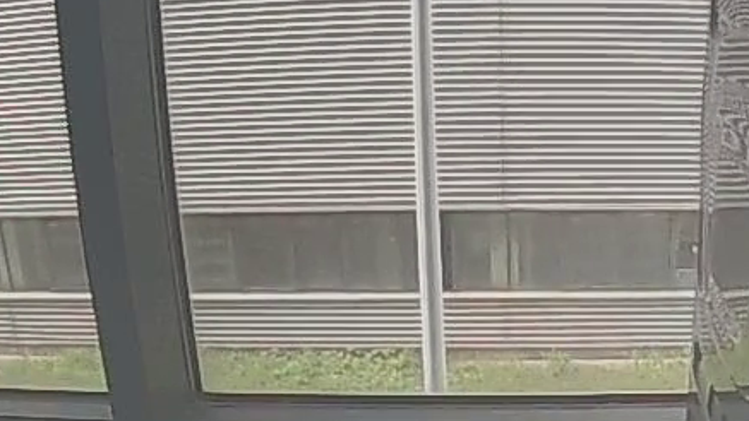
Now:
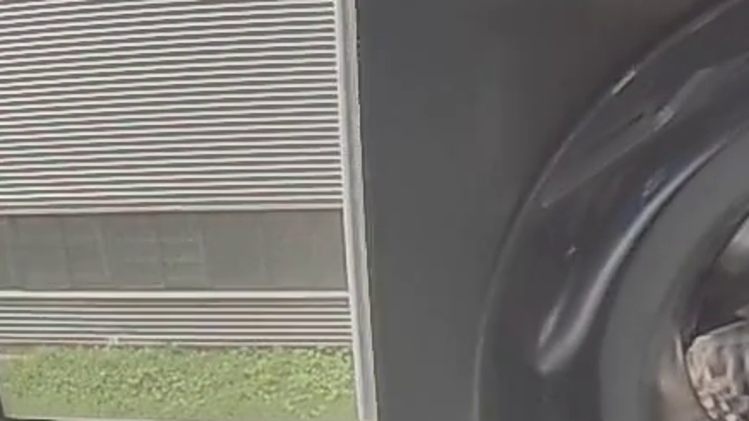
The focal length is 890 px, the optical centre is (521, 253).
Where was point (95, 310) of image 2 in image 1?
[309, 286]
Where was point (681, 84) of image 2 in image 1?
out of view
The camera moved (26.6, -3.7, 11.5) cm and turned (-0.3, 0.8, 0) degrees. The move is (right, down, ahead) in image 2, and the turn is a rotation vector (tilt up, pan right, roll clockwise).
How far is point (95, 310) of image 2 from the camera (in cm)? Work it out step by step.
Match in image 1: (309, 286)
Lens distortion: too large to triangulate
Depth by eye ≈ 117.4 cm
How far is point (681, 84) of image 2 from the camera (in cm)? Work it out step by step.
Match in image 1: out of view, so can't triangulate
Depth by eye ≈ 39.7 cm
